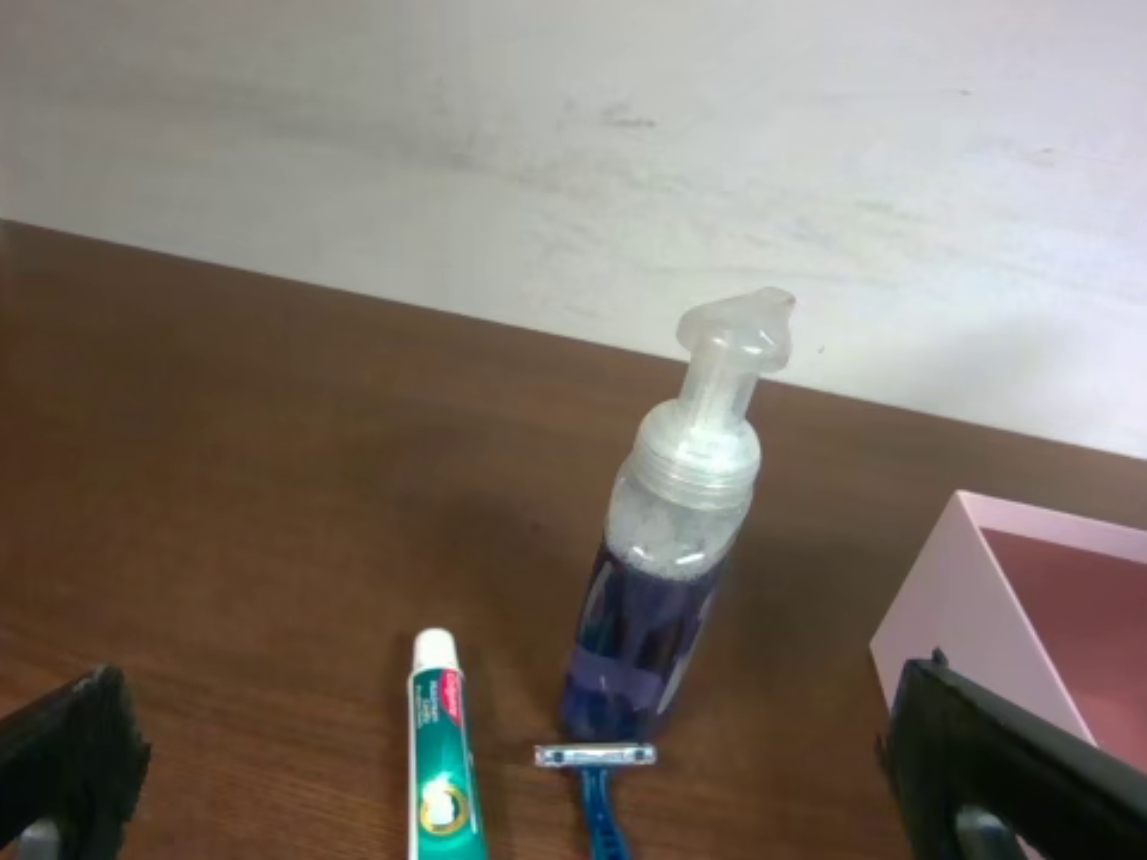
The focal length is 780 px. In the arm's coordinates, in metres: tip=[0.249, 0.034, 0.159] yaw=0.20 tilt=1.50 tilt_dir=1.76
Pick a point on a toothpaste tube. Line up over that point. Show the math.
Toothpaste tube: at (436, 777)
Where the gripper would land: below the picture
Error right in the picture ≈ -0.003 m
Error up in the picture ≈ 0.099 m
Picture right, in the arm's axes = (cos(yaw), sin(yaw)) = (cos(0.20), sin(0.20)) = (0.980, 0.199)
Picture up, in the arm's axes = (-sin(yaw), cos(yaw)) = (-0.199, 0.980)
Move = error right * picture right + error up * picture up = -0.003 * (0.980, 0.199) + 0.099 * (-0.199, 0.980) = (-0.023, 0.096) m
New position = tip + move = (0.249, 0.034) + (-0.023, 0.096) = (0.226, 0.130) m
Length of the move = sqrt((-0.023)^2 + 0.096^2) = 0.099 m
Already lined up (within 0.02 m)? 0.099 >= 0.02, so no
